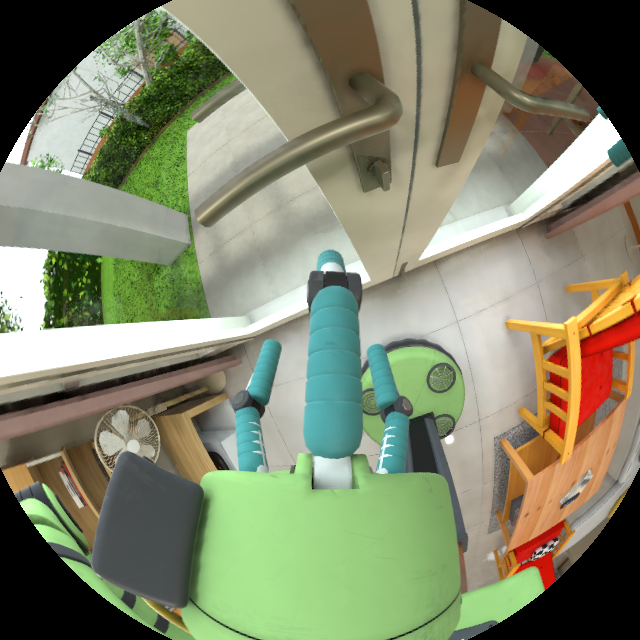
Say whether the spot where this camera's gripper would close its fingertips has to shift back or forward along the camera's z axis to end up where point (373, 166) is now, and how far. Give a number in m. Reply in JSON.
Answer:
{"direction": "forward", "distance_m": 0.031}

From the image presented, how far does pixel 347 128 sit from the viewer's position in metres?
0.070

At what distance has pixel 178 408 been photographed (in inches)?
50.73

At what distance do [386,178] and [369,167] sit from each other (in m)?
0.022

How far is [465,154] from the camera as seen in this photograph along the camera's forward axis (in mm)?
166

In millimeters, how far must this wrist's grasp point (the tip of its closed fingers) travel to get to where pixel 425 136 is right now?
215

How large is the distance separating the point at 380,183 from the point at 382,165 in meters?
0.026

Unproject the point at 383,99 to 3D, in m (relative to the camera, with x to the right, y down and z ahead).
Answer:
(0.032, -0.110, 0.061)

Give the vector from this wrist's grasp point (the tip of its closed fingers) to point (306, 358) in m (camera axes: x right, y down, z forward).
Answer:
(-0.083, 0.217, 1.092)

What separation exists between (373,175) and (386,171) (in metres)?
0.029

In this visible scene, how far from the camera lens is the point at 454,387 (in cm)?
76.7

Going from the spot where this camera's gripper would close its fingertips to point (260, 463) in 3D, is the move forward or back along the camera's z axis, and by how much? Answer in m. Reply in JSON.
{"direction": "back", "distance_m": 0.055}

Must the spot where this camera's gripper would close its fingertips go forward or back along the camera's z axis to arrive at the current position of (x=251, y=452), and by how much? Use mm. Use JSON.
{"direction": "back", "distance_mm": 52}

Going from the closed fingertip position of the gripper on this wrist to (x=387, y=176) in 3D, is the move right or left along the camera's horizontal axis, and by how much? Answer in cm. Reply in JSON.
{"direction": "right", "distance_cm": 5.8}

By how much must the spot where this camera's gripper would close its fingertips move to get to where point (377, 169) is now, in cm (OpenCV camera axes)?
(5.0, -14.7, 2.7)

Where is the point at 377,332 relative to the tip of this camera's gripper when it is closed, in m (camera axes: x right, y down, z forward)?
(0.300, 0.059, 0.963)

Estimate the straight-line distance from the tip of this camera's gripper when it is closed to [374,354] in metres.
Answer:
0.037

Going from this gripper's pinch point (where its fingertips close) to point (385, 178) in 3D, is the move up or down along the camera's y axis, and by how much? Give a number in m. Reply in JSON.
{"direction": "up", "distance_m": 0.139}

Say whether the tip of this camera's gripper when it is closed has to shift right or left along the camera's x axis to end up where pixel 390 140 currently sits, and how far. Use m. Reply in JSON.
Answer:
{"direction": "right", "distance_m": 0.062}

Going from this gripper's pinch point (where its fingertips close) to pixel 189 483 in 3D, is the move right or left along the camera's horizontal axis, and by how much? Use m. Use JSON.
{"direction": "left", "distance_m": 0.032}
